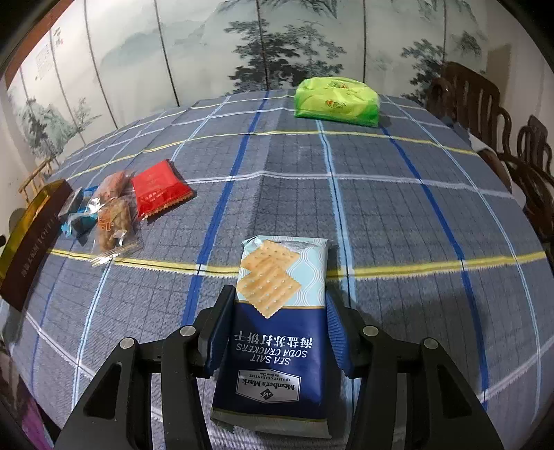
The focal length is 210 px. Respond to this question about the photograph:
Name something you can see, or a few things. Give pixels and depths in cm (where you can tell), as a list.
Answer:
- red packet [159, 189]: 19.3 cm
- green bag [338, 100]: 26.5 cm
- blue wrapper [78, 218]

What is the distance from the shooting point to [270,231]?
16.3 cm

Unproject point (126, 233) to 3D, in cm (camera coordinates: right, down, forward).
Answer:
(-14.3, -0.1, 16.5)

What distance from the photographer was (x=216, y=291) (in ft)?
0.441

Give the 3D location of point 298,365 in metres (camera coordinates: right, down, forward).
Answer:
(0.009, 0.059, 0.083)

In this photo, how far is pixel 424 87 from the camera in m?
0.759

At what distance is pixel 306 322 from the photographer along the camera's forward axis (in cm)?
9.5

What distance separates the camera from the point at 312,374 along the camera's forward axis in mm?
80

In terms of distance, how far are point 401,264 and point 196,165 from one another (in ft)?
0.793

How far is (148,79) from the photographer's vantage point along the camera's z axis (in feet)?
2.462

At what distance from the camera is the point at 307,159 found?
0.225m

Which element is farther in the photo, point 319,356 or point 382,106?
point 382,106

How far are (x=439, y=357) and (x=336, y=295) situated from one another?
6.1 cm

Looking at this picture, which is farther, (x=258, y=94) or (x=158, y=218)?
(x=258, y=94)

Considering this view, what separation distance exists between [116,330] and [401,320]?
201 millimetres

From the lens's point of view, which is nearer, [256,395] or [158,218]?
[256,395]

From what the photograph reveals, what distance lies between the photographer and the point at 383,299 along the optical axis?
4.73 inches

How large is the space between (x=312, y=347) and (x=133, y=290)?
140mm
